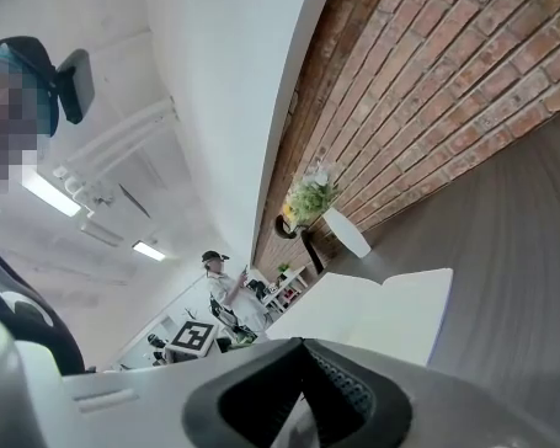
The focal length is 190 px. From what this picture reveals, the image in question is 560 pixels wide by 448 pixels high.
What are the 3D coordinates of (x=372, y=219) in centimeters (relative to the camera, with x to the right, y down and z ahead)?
(44.6, -2.9, 84.0)

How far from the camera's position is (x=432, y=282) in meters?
0.208

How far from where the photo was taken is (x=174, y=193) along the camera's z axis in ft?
10.444

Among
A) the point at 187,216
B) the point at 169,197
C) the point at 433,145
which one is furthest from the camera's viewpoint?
the point at 187,216

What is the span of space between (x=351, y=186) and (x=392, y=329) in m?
0.735

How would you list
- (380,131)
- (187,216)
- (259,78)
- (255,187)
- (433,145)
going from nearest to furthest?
(433,145), (380,131), (259,78), (255,187), (187,216)

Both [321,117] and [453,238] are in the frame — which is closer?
[453,238]

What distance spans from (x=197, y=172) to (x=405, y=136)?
261.1cm

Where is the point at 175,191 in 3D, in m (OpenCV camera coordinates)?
(-1.844, -0.601, 3.145)

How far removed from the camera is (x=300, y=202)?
2.046 feet

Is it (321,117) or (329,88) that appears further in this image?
(321,117)

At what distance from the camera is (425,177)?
52.7 centimetres

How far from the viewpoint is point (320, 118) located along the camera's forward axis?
0.744 m

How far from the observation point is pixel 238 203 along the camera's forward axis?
1.915 m

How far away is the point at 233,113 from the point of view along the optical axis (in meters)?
0.979

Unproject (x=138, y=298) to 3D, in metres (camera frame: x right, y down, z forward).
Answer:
(-3.598, 1.726, 3.914)

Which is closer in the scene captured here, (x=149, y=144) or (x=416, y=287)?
(x=416, y=287)

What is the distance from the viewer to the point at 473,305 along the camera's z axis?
124 millimetres

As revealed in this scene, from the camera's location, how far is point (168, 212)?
3.421 m

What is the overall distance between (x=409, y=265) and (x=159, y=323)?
5.367 metres

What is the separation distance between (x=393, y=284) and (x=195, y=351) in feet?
1.092

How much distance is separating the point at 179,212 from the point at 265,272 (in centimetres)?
220.9

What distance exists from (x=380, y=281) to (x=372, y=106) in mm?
569
